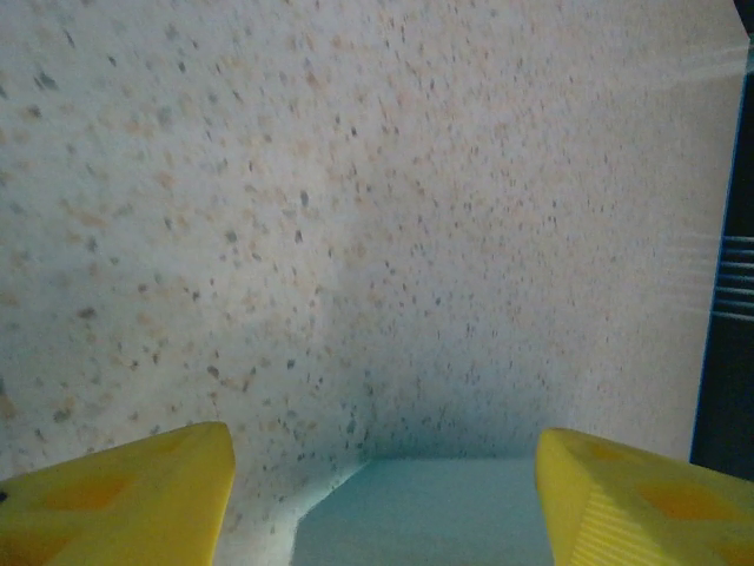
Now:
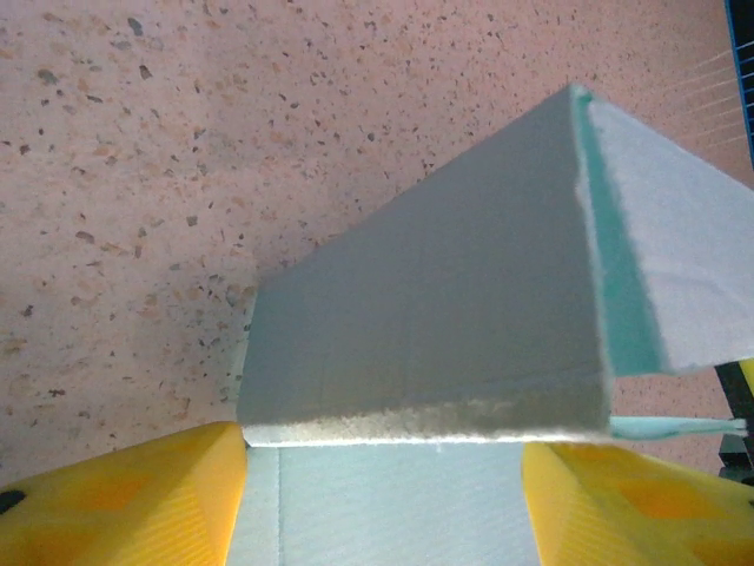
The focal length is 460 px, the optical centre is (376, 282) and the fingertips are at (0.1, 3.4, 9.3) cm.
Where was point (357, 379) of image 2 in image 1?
out of view
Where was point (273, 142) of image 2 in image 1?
[368, 301]
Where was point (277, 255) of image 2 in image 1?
[340, 398]
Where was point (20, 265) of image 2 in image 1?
[161, 391]
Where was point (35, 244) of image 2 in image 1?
[178, 375]
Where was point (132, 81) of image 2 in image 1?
[287, 244]
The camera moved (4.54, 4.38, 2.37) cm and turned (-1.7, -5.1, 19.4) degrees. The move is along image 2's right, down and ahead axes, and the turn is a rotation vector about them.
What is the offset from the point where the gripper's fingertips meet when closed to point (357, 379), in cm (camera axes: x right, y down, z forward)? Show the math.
Match in image 1: out of view, so can't triangulate
Estimated depth ≈ 8.2 cm
Right of the camera = (x − centre x) × depth ÷ focal length = (357 − 376) × 8.2 ÷ 460 = -0.3 cm
Down from the camera = (y − centre y) × depth ÷ focal length = (379 − 282) × 8.2 ÷ 460 = 1.7 cm
Offset = (right, down, depth) − fingertips = (-0.3, 1.7, 8.2) − (0.1, 3.4, 9.3) = (-0.4, -1.7, -1.1) cm
Between the fingers? no
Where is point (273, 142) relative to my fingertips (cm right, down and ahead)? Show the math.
Match in image 1: (368, 301)
Lens distortion: small
Without the rotation = (368, 301) rotated by (1.7, 5.1, -19.4) degrees = (413, 282)
Disparity in x = 413 − 273 = 140 px
Pixels from centre = 413 − 376 = 37 px
Depth = (focal length × move right − pixels from centre × move ahead) ÷ disparity = (460 × 4.54 − 37 × 2.37) ÷ 140 = (2088.4 − 87.69) ÷ 140 = 2000.71 ÷ 140 = 14.3 cm
Right of the camera = (x − centre x) × depth ÷ focal length = (273 − 376) × 14.3 ÷ 460 = -3.2 cm
Down from the camera = (y − centre y) × depth ÷ focal length = (142 − 282) × 14.3 ÷ 460 = -4.4 cm
Offset = (right, down, depth) − fingertips = (-3.2, -4.4, 14.3) − (0.1, 3.4, 9.3) = (-3.3, -7.8, 5.0) cm
Between the fingers? no
